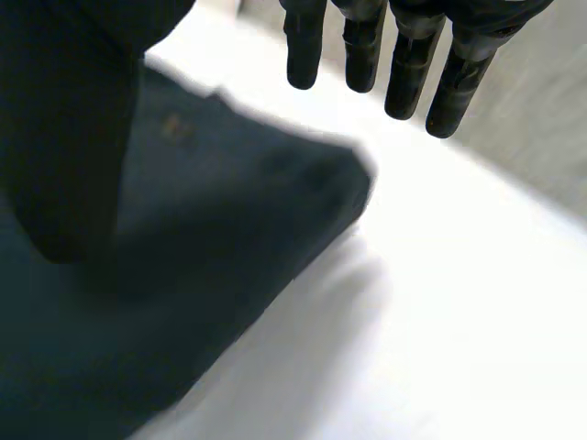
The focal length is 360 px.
distance camera point x=568, y=33
Give it in centimeters. Answer in JSON.
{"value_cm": 50.1}

How far is point x=493, y=69 from me, looking through this camera, in centimeters? Answer in JSON.
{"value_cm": 56.9}

How much distance lies between point x=493, y=69 and point x=568, y=33, point to point, in centimeters? Answer in JSON.
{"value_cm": 9.6}

What's the spatial distance between point x=553, y=91 and point x=536, y=111, in centimeters? Answer in JSON.
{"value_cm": 3.3}

From this vantage point, how far off is point x=536, y=111, in centimeters? Answer in JSON.
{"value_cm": 54.6}

What is the depth value of point x=582, y=174, in centimeters? Answer in JSON.
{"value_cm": 52.8}

What's the camera's distance to point x=553, y=91, in centimeters? Answer in JSON.
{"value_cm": 52.7}

How far off is point x=548, y=118 from whoever took this picture, in centimeters? Answer in JSON.
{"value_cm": 53.9}

